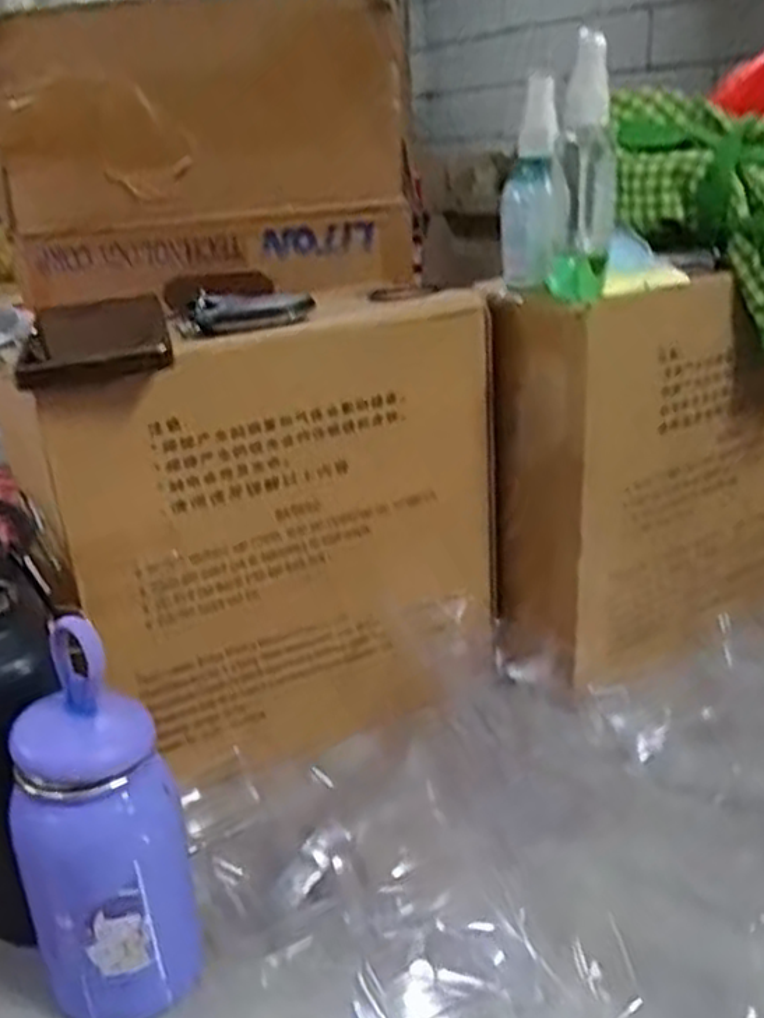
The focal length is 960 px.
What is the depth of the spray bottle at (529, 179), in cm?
58.1
